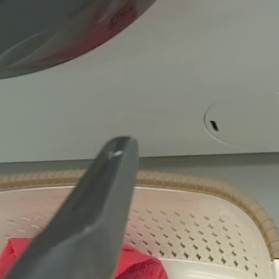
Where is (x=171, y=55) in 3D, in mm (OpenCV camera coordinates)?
(25, -64, 361)

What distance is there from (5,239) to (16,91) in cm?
12.8

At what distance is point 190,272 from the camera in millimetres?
439

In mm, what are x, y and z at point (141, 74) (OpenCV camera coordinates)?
(2, -53, 386)

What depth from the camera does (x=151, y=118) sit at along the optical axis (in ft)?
1.433

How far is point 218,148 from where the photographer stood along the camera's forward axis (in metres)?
0.465

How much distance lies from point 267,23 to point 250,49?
2.8 cm

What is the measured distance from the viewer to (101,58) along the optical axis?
0.377 meters

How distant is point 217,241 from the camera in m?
0.394

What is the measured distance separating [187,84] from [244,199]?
11.6cm

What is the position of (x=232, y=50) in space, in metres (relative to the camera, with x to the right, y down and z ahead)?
(0.068, -0.067, 0.344)

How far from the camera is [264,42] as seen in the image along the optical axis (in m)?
0.331

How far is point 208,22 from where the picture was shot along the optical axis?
1.064 ft

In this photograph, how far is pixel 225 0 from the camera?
30.5 centimetres

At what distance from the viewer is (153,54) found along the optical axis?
36.2cm

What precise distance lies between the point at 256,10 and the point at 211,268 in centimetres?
23.7
